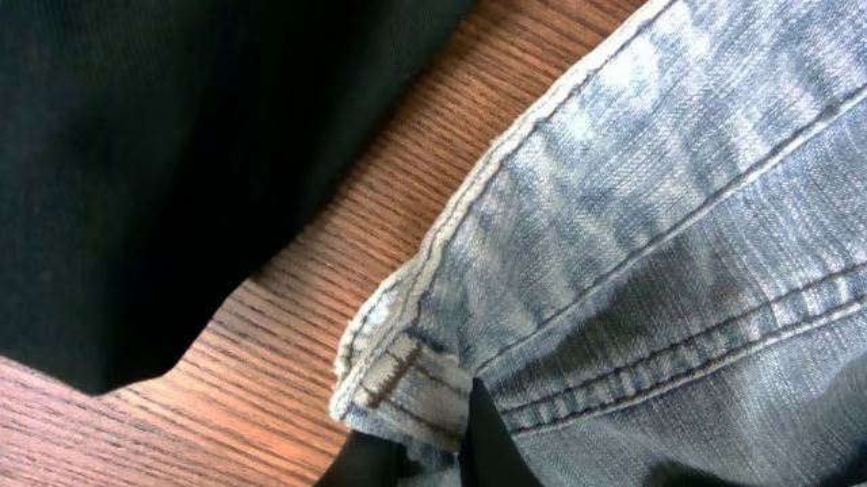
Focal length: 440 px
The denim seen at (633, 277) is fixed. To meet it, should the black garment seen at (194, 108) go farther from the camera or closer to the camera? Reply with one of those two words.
Farther.
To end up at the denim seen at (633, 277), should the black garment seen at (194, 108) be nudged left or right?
Right.
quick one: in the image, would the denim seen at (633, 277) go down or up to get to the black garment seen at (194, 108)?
Up.
